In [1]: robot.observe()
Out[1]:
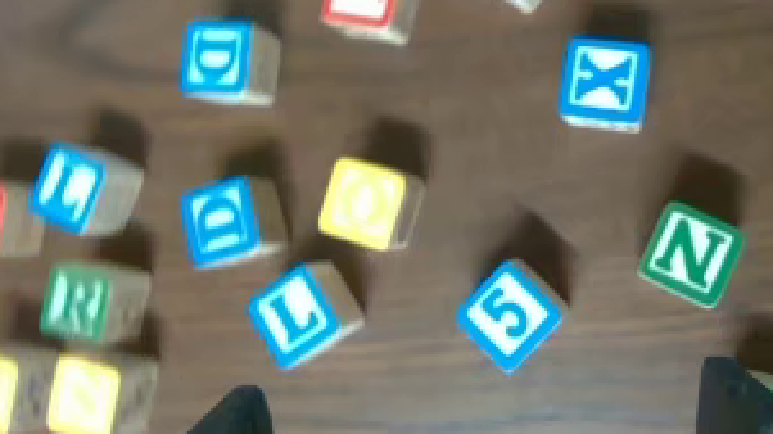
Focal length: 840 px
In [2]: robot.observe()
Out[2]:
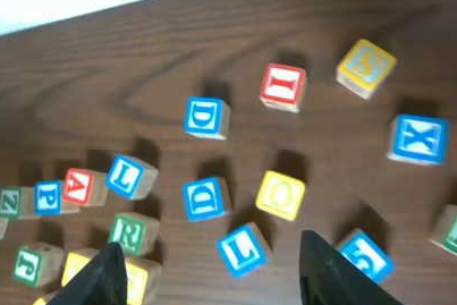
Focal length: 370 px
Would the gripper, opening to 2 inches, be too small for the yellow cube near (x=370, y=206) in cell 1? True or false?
false
